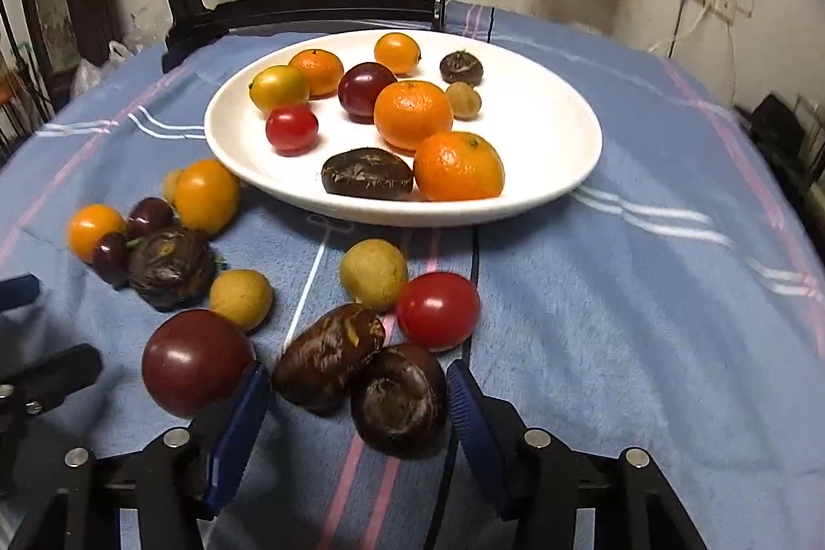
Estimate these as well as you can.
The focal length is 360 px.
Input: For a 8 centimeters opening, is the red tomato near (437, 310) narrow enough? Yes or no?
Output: Yes
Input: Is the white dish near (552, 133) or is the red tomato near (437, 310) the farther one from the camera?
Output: The white dish
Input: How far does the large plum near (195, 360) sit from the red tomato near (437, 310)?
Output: 8.2 centimeters
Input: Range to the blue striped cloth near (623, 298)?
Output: 14.1 centimeters
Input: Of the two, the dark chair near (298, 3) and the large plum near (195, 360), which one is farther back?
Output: The dark chair
